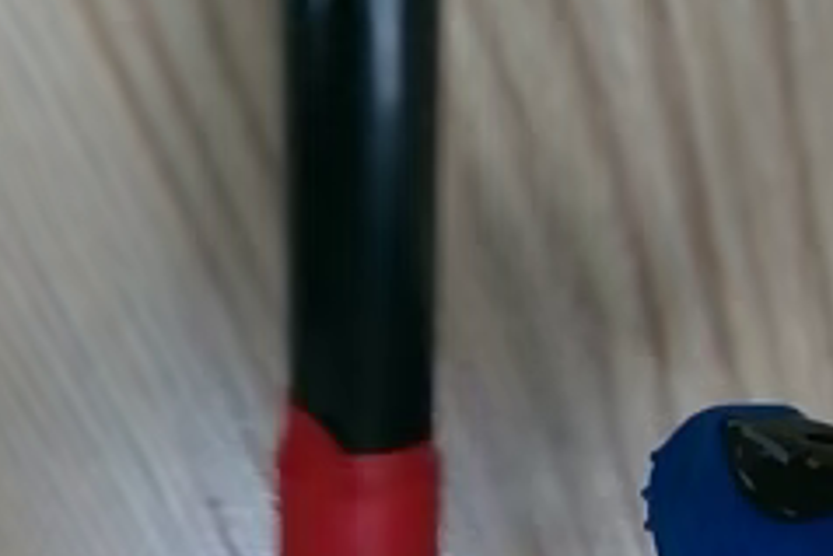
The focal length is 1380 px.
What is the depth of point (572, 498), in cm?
14.1
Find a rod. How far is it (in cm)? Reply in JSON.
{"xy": [362, 99], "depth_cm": 9.9}
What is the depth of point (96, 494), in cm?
14.6
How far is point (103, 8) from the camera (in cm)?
11.9
